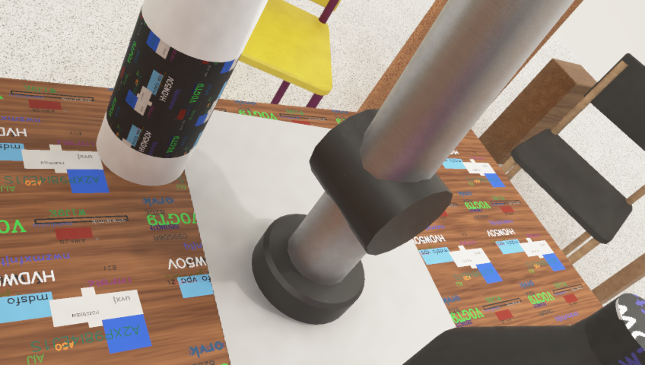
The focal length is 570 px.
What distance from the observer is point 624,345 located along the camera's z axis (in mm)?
195

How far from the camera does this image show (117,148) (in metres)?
0.52

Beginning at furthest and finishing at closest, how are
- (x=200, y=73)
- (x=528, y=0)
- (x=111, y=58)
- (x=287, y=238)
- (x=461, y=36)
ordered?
(x=111, y=58) > (x=287, y=238) > (x=200, y=73) > (x=461, y=36) > (x=528, y=0)

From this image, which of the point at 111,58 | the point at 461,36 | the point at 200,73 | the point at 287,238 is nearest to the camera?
the point at 461,36

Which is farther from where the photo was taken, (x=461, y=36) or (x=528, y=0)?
(x=461, y=36)

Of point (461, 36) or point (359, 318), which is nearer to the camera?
point (461, 36)

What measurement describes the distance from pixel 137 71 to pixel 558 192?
5.742ft

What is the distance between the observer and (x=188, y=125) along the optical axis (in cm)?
50.5

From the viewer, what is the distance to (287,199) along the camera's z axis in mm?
631

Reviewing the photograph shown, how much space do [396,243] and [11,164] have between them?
0.34 meters

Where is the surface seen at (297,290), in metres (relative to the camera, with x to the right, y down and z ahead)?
(-0.022, 0.095, 0.505)

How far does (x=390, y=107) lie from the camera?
41.2 cm

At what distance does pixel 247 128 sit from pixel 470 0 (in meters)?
0.39

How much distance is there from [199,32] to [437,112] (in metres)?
0.19

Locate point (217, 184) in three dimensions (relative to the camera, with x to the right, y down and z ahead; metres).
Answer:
(-0.109, 0.002, 0.595)

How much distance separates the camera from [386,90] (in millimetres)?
2345

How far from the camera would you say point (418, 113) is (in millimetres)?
391

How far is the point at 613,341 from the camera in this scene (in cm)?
19.8

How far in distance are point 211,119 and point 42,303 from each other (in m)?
0.30

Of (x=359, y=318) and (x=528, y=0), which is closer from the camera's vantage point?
(x=528, y=0)

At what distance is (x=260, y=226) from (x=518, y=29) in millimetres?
335

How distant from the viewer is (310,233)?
0.50 m

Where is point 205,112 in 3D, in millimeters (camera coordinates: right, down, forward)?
(-104, -62, 509)
